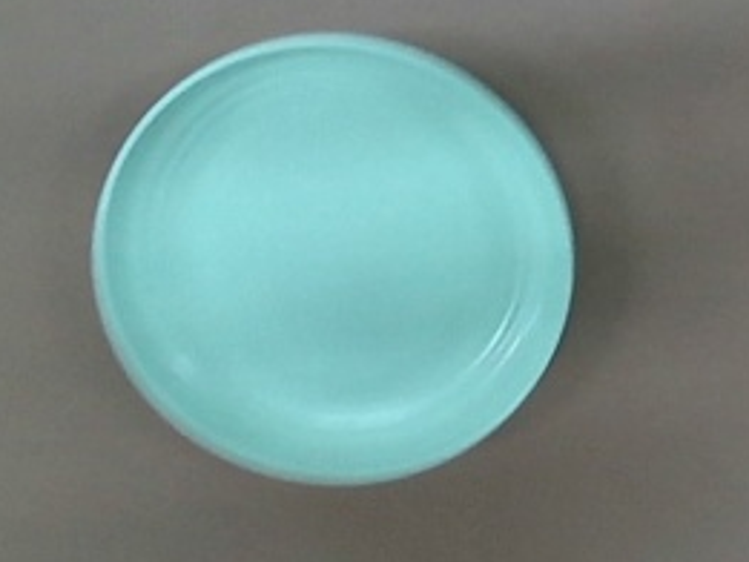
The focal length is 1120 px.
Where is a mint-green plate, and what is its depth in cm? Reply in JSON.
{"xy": [334, 236], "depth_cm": 48.1}
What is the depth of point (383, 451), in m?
0.498
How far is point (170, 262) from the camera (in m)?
0.478
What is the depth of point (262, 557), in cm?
53.5
